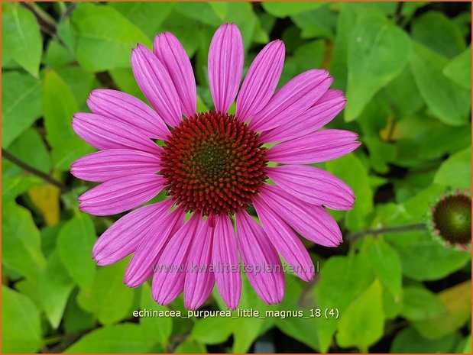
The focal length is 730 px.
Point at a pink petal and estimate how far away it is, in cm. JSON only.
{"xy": [314, 147], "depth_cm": 21.5}
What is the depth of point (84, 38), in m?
0.277
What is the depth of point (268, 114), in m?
0.224
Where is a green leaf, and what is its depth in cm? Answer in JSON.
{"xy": [373, 59], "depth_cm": 28.8}
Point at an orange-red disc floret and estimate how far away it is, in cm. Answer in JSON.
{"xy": [213, 163], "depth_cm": 23.1}
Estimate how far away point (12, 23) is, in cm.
25.8
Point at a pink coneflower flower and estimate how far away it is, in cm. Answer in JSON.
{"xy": [213, 170], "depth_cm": 23.2}
